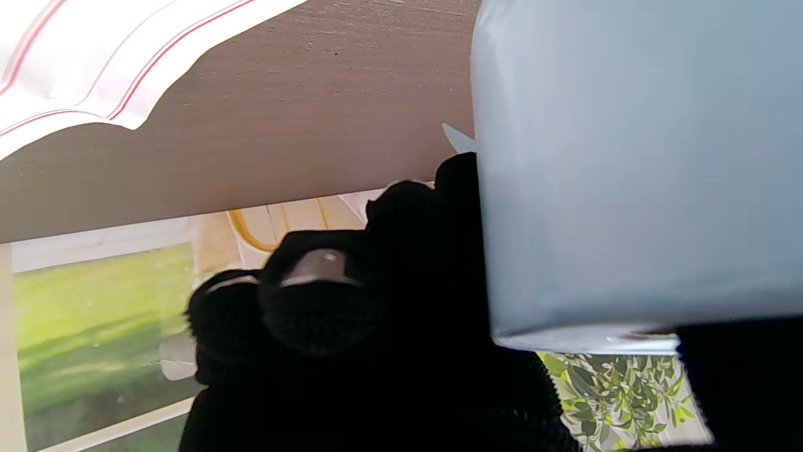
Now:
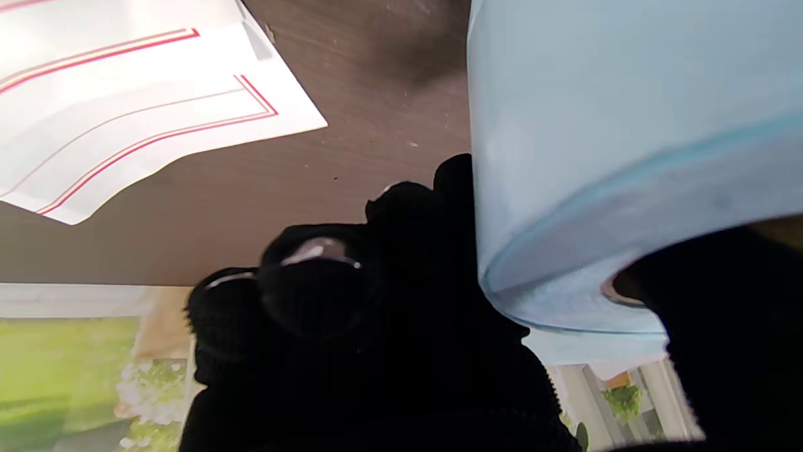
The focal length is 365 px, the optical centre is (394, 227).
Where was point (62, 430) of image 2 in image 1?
[160, 335]
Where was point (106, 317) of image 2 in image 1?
[162, 247]
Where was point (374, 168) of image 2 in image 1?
[368, 35]
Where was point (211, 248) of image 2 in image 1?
[238, 158]
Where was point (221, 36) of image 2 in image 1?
out of view
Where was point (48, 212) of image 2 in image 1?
[115, 118]
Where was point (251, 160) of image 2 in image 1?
[263, 45]
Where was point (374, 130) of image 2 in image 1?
out of view
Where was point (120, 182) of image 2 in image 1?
[162, 85]
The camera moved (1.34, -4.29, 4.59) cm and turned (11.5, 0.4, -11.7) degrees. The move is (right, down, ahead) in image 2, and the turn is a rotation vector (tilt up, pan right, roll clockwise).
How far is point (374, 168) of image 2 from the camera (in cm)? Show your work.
Match in image 1: (368, 35)
Lens distortion: small
Corrected for the turn = (368, 35) rotated by (-11.5, -0.4, 11.7) degrees = (397, 119)
Parallax in y = 119 - 168 = -49 px
Pixels from centre = 119 - 227 = -108 px
Depth = (focal length · move down - pixels from centre · move ahead) / parallax = (365 · (-4.29) - (-108) · 4.59) / (-49) = (-1565.85 - (-495.72)) / (-49) = -1070.13 / (-49) = 21.8 cm
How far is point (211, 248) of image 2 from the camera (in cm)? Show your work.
Match in image 1: (238, 158)
Lens distortion: small
Corrected for the turn = (238, 158) rotated by (-11.5, -0.4, 11.7) degrees = (249, 202)
Parallax in y = 202 - 248 = -46 px
Pixels from centre = 202 - 227 = -25 px
Depth = (focal length · move down - pixels from centre · move ahead) / parallax = (365 · (-4.29) - (-25) · 4.59) / (-46) = (-1565.85 - (-114.75)) / (-46) = -1451.1 / (-46) = 31.5 cm
